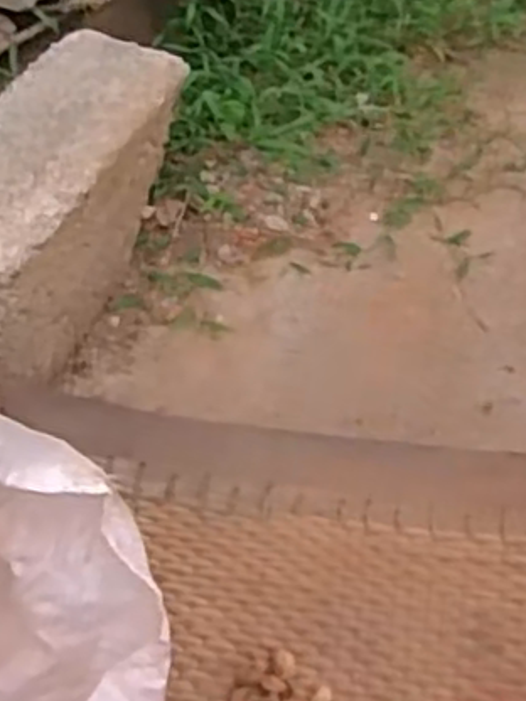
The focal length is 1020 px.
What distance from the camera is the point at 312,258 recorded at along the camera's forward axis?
107.9cm

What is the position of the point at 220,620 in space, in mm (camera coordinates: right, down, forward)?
(-30, 178, 699)

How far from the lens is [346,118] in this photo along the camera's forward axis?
1.179 m

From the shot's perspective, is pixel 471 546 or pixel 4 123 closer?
pixel 471 546

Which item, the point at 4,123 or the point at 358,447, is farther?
the point at 4,123

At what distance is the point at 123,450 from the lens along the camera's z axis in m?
0.723

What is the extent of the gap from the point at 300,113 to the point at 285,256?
0.194 m

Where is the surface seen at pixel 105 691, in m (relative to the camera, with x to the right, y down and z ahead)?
(-0.066, 0.140, 0.434)

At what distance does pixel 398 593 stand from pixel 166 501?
6.55 inches

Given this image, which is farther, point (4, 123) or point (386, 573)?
point (4, 123)

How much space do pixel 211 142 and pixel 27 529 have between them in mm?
747

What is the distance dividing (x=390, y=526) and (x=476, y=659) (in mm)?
97

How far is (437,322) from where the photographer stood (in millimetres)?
1033

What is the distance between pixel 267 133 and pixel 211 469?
52.6 centimetres

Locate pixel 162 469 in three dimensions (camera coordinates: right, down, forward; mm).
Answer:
(-71, 83, 727)

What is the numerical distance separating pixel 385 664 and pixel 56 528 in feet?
1.022

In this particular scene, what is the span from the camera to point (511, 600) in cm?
69.3

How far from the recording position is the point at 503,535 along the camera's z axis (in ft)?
2.324

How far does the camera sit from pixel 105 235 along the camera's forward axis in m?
0.932

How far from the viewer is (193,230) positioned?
42.46 inches

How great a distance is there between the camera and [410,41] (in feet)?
4.195
